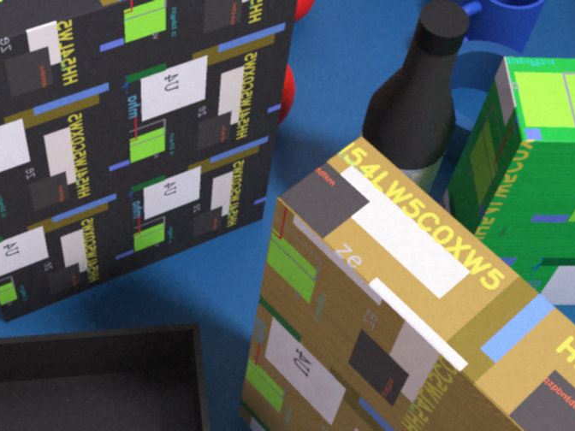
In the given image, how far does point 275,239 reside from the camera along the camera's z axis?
496 mm

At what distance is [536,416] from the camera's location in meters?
0.424

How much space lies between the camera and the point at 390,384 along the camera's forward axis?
0.491 metres

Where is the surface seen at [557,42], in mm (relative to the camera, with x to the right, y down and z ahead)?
(244, -157, 925)

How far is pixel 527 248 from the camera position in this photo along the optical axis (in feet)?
2.297

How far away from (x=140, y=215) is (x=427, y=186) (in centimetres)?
20.3

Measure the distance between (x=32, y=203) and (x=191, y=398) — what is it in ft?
0.601

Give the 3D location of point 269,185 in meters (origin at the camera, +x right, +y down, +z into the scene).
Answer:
(-0.014, -0.024, 0.809)

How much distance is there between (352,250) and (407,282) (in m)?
0.028

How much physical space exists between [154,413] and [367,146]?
0.296 meters

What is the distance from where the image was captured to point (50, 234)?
2.154 ft

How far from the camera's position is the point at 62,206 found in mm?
637

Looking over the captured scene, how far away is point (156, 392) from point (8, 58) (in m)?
0.287

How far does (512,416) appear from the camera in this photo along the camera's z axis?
0.423 meters

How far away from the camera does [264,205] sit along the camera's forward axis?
79.8 centimetres

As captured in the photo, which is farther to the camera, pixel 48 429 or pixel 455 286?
pixel 48 429

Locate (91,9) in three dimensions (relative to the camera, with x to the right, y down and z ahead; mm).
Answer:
(-99, -104, 509)

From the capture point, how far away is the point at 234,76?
2.023ft

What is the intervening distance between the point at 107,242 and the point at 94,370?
0.294ft

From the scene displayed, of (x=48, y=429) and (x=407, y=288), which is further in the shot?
(x=48, y=429)
